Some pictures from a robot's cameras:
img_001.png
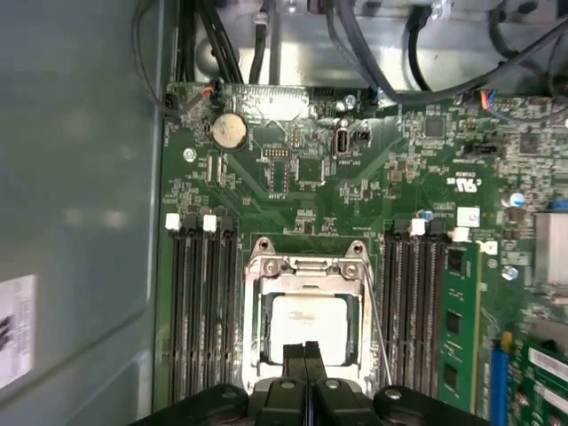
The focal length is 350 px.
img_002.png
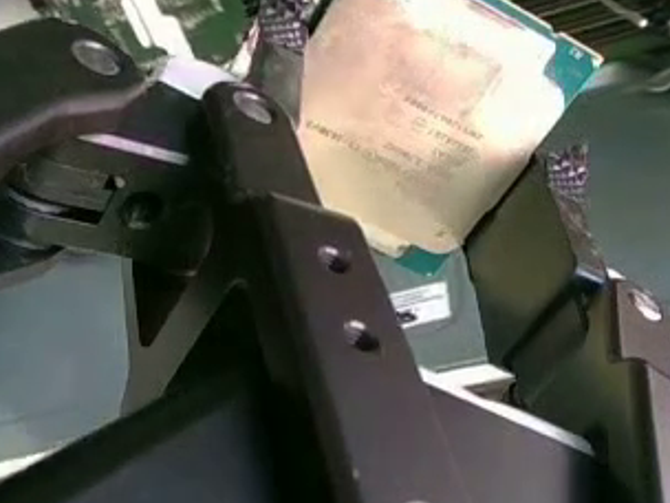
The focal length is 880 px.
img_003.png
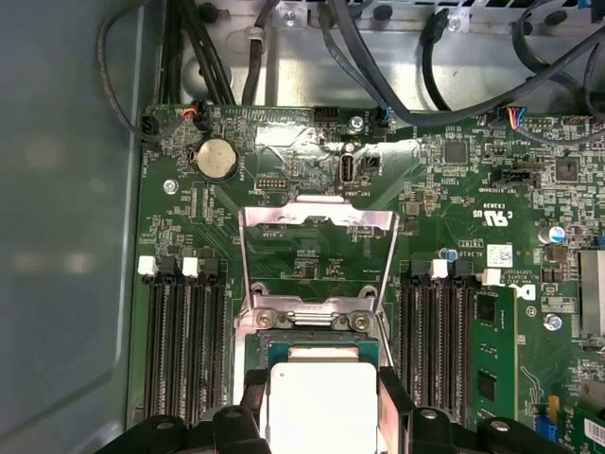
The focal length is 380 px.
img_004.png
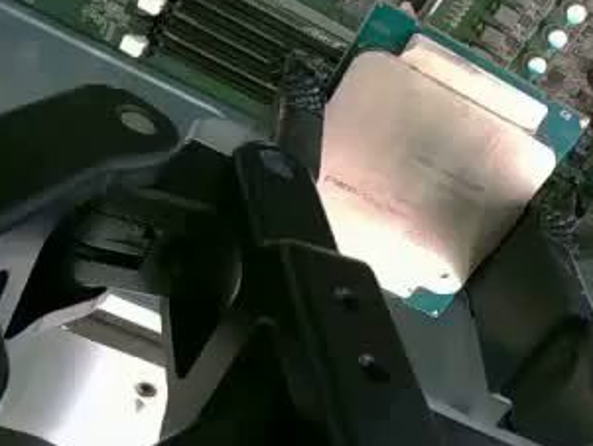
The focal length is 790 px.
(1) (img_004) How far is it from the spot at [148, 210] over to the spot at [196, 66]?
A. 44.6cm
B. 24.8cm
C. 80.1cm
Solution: B. 24.8cm
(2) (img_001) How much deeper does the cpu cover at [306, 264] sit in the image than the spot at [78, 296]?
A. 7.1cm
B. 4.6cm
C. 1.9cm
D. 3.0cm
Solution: A. 7.1cm
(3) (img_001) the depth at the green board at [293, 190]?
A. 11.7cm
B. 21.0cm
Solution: B. 21.0cm
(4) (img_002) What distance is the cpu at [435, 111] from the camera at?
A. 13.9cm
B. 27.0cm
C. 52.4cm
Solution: A. 13.9cm
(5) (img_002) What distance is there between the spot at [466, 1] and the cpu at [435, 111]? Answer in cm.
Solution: 1.8cm.
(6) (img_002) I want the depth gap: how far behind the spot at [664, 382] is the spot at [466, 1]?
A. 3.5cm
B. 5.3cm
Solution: A. 3.5cm
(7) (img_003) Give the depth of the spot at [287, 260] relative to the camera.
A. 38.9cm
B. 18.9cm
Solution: B. 18.9cm
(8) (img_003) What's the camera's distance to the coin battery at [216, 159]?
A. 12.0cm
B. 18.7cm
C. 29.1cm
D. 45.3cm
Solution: B. 18.7cm
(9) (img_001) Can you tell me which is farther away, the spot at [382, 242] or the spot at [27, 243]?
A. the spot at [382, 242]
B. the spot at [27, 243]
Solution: A. the spot at [382, 242]
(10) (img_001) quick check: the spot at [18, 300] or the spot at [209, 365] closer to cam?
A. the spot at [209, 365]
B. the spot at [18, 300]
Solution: B. the spot at [18, 300]
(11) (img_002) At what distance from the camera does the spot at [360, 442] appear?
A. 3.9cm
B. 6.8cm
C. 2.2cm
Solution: B. 6.8cm
